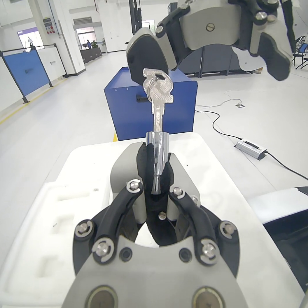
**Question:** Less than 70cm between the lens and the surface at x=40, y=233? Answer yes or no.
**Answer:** Yes.

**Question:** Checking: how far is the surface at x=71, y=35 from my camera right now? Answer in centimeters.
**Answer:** 451.0cm.

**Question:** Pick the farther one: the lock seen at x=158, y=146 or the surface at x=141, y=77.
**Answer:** The surface at x=141, y=77.

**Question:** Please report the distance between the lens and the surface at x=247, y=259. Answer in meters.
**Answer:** 0.270m.

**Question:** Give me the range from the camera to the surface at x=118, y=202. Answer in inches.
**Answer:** 2.9in.

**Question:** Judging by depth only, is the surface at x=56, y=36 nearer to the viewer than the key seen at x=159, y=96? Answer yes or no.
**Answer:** No.

